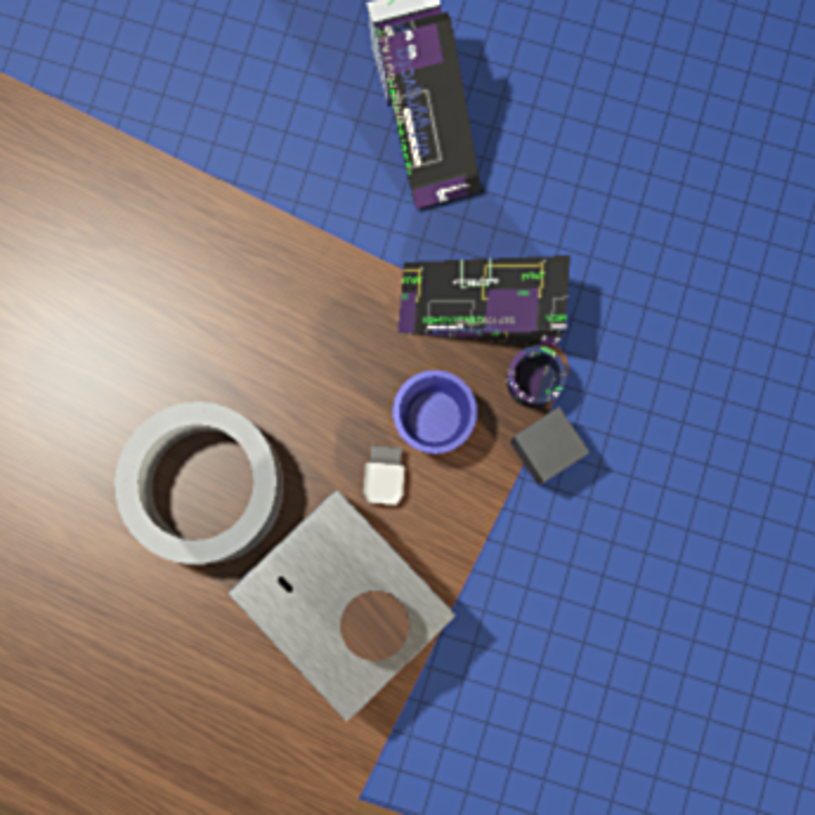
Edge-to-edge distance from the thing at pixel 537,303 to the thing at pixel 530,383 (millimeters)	7
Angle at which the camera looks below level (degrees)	83
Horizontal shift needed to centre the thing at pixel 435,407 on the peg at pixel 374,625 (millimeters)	142
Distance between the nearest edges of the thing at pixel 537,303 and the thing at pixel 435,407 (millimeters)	33
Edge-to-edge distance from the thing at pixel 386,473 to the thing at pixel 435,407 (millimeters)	9
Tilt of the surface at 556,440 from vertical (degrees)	90
